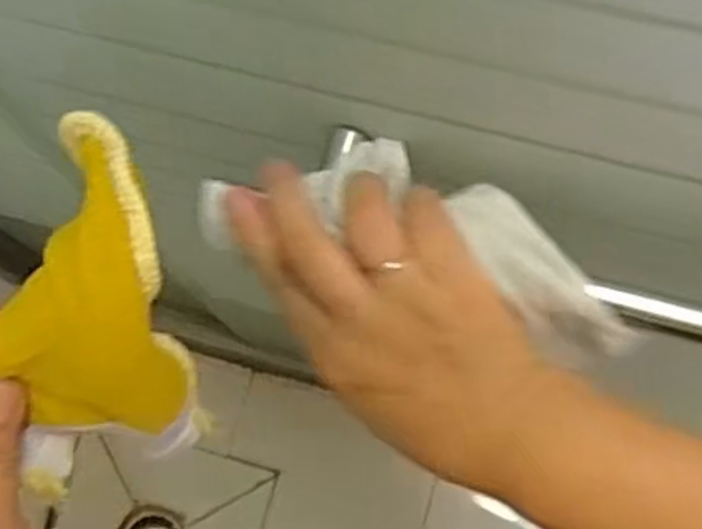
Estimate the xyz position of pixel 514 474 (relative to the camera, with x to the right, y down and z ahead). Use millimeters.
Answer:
(64, 82, 363)

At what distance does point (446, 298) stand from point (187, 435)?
112 mm

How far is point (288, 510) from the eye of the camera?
129.3 cm

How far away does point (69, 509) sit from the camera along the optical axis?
4.214 feet

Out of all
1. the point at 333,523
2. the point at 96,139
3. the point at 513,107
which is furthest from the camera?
the point at 333,523

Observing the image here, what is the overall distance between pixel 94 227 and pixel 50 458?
0.374 ft

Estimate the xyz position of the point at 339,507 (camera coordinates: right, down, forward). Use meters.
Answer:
(-0.015, 0.333, 1.286)

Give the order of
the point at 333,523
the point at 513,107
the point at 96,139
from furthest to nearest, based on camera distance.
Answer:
1. the point at 333,523
2. the point at 513,107
3. the point at 96,139

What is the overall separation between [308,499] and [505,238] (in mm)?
978

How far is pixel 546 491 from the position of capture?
1.177ft

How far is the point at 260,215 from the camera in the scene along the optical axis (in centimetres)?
38.4

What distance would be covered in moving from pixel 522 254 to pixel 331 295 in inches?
3.15

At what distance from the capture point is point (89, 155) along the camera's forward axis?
284mm

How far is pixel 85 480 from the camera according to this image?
128.4 cm

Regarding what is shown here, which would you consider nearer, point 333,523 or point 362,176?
point 362,176

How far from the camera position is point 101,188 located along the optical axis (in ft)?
0.910

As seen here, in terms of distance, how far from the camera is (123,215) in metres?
0.271

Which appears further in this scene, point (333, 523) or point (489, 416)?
point (333, 523)

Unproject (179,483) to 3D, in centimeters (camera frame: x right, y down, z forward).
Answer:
(-24.0, 30.6, 131.3)

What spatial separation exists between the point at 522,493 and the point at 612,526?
0.116 ft

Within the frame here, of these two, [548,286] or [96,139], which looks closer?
[96,139]

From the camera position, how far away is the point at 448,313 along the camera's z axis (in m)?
0.367
